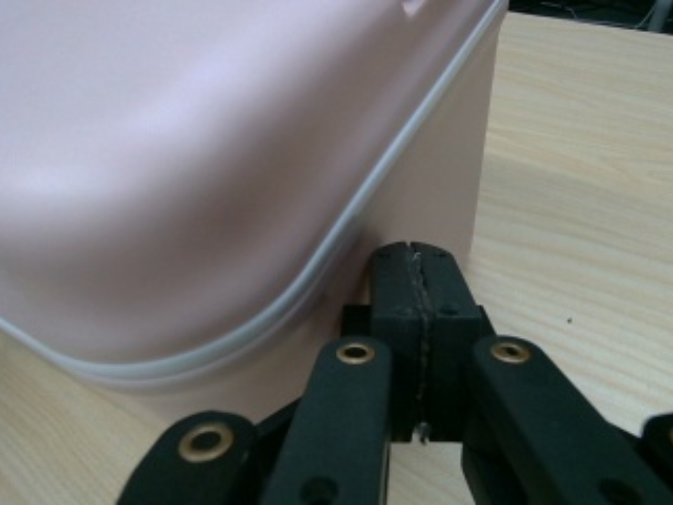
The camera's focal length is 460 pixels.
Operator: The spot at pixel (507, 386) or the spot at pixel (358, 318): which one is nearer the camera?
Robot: The spot at pixel (507, 386)
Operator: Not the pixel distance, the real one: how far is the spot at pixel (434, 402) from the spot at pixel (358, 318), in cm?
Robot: 2.3 centimeters
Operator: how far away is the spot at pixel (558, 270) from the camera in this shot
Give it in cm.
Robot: 21.3 centimeters
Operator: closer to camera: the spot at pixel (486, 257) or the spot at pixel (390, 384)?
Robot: The spot at pixel (390, 384)
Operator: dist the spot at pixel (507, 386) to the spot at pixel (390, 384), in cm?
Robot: 1.6 centimeters
